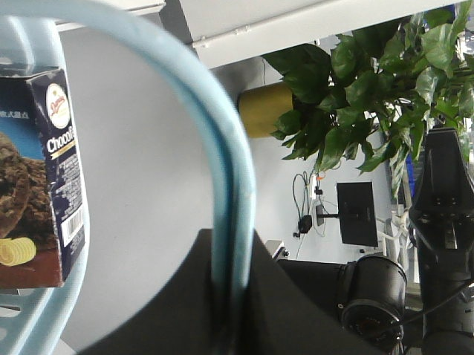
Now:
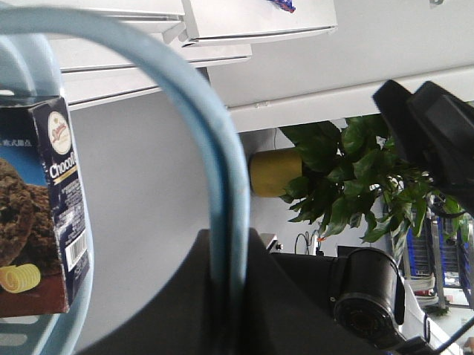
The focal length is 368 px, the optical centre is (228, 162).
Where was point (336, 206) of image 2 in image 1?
[329, 138]
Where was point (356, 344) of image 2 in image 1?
on the gripper
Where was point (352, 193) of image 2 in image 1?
[346, 122]
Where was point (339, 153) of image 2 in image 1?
[331, 83]
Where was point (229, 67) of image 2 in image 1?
out of view
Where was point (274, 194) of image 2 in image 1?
[265, 131]
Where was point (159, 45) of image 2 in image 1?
moved
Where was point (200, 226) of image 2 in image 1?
[187, 169]
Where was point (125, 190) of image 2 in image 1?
[98, 133]
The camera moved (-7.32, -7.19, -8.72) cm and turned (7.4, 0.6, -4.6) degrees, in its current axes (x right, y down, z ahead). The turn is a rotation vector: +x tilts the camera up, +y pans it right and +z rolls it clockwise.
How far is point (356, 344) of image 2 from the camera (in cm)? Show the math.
In image 1: it moves with the camera, so can't triangulate
Depth ≈ 6.1 cm
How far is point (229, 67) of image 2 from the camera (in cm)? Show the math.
In image 1: out of view, so can't triangulate
Depth ≈ 162.0 cm
